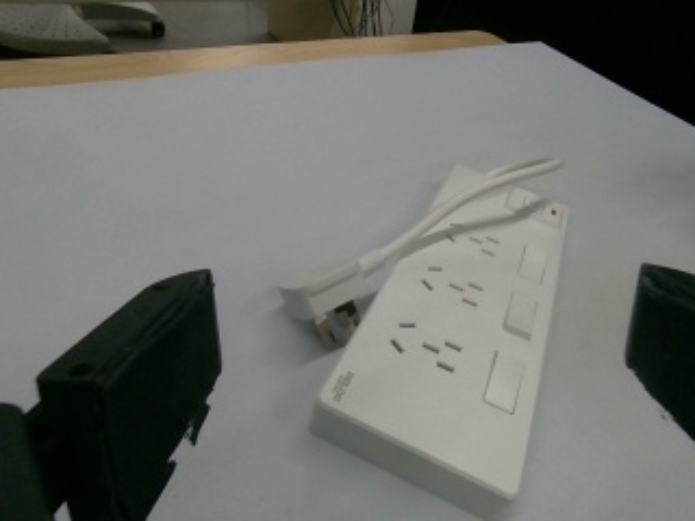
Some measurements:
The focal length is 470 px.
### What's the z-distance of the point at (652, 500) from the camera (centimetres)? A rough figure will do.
It's 20 centimetres away.

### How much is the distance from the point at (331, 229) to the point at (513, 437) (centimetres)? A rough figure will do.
~17 centimetres

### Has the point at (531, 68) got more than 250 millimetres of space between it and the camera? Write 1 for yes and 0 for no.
1

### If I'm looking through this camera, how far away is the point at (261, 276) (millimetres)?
Roughly 264 millimetres.

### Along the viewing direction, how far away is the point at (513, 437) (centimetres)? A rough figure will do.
Estimated at 19 centimetres.

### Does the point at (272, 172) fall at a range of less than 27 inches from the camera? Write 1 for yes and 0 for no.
1

